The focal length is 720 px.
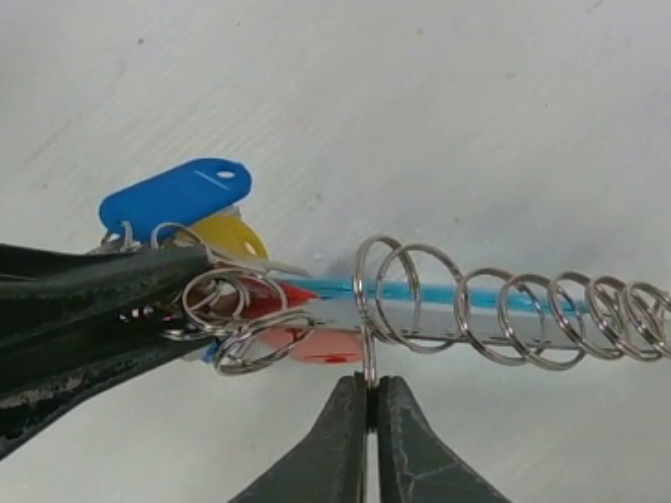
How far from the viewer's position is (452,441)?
10.25 inches

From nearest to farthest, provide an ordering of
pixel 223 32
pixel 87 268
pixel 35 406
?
1. pixel 35 406
2. pixel 87 268
3. pixel 223 32

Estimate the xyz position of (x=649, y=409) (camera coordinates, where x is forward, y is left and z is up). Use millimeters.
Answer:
(245, -112, -56)

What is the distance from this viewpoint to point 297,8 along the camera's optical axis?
32.1 centimetres

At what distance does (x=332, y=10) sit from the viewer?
316 mm

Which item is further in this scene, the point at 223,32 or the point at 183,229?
the point at 223,32

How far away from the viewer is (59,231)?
326 mm

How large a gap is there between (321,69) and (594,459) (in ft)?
0.626

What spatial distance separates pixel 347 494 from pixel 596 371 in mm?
193

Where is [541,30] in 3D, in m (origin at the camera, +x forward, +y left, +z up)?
(0.289, -0.082, 0.088)

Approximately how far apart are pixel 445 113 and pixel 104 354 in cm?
19.2

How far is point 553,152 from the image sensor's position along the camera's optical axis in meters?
0.276

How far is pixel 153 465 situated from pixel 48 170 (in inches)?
5.59

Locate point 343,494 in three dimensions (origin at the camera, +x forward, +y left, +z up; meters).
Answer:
(0.084, -0.001, -0.029)

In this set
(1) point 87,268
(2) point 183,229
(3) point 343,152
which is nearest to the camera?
(1) point 87,268

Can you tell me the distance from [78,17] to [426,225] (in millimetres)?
196

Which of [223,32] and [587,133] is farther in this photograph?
[223,32]

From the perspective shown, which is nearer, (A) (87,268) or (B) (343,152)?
(A) (87,268)

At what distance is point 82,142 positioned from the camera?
334 mm

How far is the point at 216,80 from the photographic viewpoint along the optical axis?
32.3 cm

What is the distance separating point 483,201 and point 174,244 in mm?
144

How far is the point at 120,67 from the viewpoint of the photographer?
13.29 inches

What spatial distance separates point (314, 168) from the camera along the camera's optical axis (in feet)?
0.987
